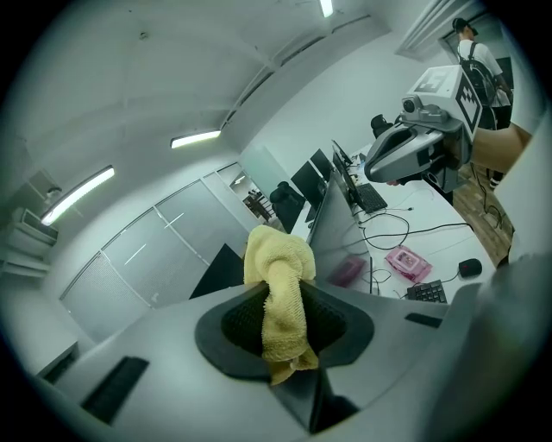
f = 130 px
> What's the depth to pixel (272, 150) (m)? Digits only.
3.39
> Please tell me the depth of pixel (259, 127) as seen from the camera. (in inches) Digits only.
124
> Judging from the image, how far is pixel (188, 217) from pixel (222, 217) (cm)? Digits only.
71
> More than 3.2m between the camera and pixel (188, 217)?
nope
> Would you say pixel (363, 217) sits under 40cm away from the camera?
nope
